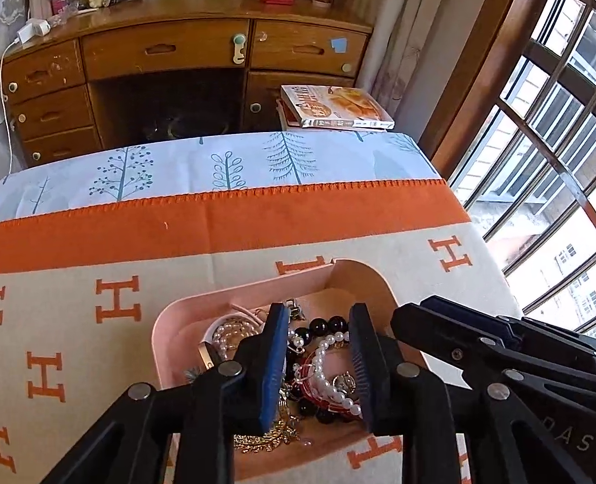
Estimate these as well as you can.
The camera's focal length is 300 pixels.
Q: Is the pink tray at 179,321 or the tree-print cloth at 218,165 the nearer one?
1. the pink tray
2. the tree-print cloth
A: 1. the pink tray
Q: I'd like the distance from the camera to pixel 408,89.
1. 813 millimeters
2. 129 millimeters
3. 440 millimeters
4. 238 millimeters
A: 1. 813 millimeters
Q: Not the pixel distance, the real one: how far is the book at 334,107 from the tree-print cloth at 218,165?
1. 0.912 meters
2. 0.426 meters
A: 2. 0.426 meters
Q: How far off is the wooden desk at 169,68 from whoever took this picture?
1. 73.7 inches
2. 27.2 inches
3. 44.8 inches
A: 2. 27.2 inches
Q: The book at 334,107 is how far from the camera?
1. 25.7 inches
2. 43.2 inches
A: 1. 25.7 inches
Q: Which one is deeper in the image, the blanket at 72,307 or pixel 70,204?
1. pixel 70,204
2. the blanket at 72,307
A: 1. pixel 70,204
